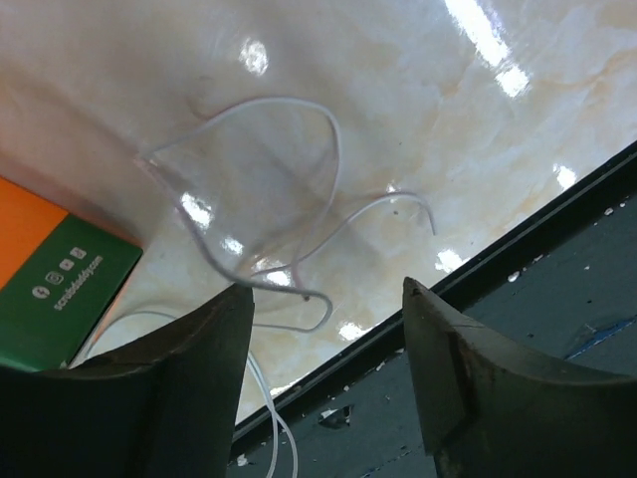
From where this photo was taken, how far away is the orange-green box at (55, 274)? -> approx. 12.0 centimeters
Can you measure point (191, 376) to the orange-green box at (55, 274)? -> approx. 6.8 centimeters
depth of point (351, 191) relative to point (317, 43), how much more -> approx. 2.6 centimeters
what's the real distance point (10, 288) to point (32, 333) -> approx. 1.6 centimeters
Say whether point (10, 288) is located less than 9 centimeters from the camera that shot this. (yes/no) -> no
